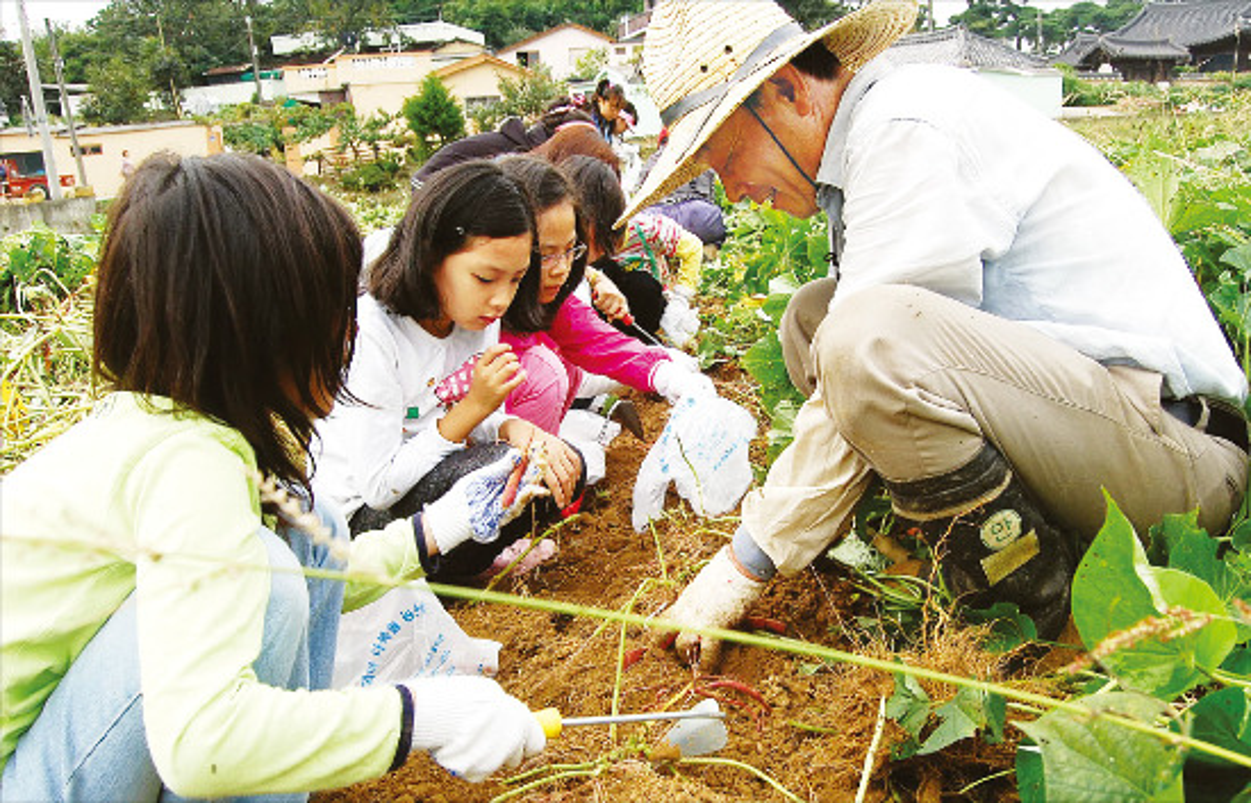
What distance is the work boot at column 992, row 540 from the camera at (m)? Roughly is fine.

roughly 1.72 m

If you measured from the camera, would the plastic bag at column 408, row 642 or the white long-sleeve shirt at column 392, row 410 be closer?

the plastic bag

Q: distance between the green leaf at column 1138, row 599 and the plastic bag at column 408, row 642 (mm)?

roughly 1024 mm

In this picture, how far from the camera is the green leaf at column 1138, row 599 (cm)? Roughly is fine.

roughly 134 cm

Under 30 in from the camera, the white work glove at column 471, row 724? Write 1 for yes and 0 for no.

0

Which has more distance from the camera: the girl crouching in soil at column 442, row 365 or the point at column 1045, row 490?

the girl crouching in soil at column 442, row 365

